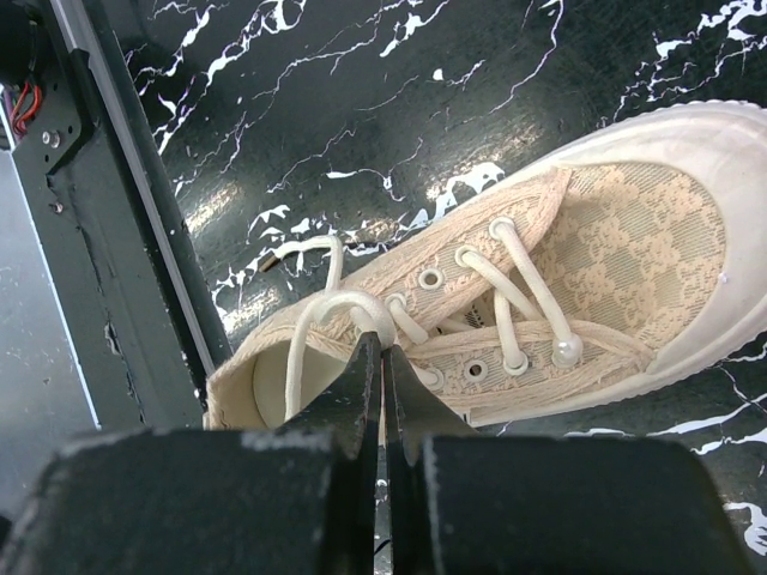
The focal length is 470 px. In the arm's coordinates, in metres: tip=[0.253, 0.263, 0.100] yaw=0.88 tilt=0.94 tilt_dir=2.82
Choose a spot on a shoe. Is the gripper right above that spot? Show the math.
Shoe: pixel (623, 253)
Spot straight below the gripper: (468, 329)
Gap right in the picture: about 0.068 m
Gap up in the picture: about 0.032 m
Picture right, in the arm's axes = (cos(yaw), sin(yaw)) = (cos(0.88), sin(0.88)) = (0.637, 0.771)
Picture up, in the arm's axes = (-sin(yaw), cos(yaw)) = (-0.771, 0.637)
Move = gap right * picture right + gap up * picture up = 0.068 * (0.637, 0.771) + 0.032 * (-0.771, 0.637) = (0.019, 0.073) m
Target = tip + move = (0.253, 0.263) + (0.019, 0.073) = (0.272, 0.336) m
Distance to move = sqrt(0.019^2 + 0.073^2) = 0.075 m
Lined up (within 0.02 m)? 0.075 >= 0.02, so no
